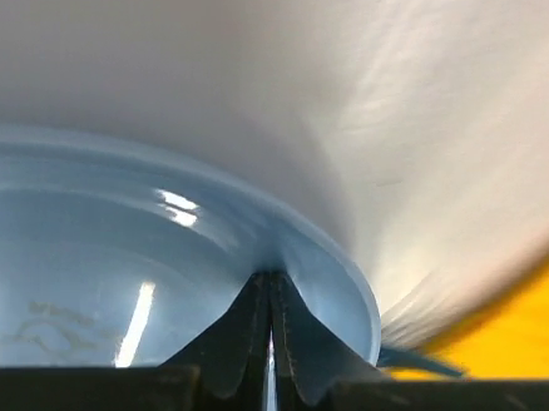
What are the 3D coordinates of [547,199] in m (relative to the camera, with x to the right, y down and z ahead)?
(0.071, -0.001, 0.128)

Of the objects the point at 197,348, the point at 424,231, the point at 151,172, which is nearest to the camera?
the point at 197,348

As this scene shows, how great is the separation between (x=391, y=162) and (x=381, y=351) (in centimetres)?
8.8

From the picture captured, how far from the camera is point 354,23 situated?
0.304 feet

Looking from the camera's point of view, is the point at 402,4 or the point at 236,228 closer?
the point at 402,4

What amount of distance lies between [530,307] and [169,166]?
0.129 metres

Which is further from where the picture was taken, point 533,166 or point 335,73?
point 533,166

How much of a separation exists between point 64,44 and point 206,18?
27 millimetres

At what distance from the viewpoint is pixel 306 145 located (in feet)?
0.368

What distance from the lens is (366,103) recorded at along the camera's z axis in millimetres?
105

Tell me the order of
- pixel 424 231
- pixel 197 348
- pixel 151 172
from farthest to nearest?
pixel 424 231 → pixel 151 172 → pixel 197 348

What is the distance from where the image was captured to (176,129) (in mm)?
107

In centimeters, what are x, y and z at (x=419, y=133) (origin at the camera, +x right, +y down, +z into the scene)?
(3.3, -1.6, 11.2)

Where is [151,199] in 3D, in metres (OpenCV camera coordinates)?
(-0.030, -0.001, 0.120)

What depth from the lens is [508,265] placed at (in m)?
0.147

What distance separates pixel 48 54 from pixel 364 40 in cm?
6.1

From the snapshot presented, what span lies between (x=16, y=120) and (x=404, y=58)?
8.1cm

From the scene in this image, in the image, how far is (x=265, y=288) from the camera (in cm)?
12.7

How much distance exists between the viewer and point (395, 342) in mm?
176

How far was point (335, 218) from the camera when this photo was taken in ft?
0.426

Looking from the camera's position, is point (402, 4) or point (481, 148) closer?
point (402, 4)

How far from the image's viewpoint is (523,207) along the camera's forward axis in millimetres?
130

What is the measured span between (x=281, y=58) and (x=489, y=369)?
0.526ft
